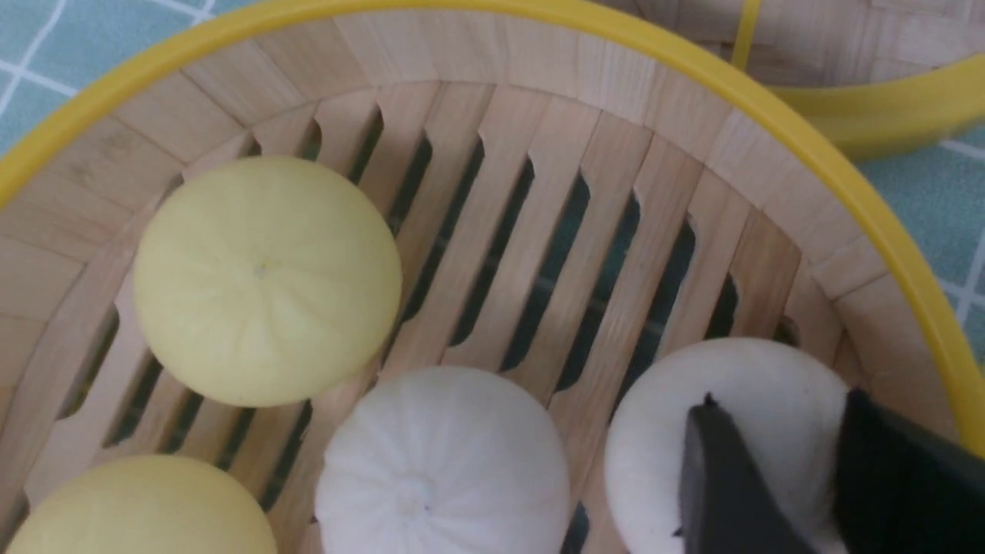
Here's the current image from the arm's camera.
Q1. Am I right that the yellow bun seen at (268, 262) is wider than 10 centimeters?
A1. No.

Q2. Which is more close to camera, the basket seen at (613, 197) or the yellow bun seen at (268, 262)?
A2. The yellow bun is closer.

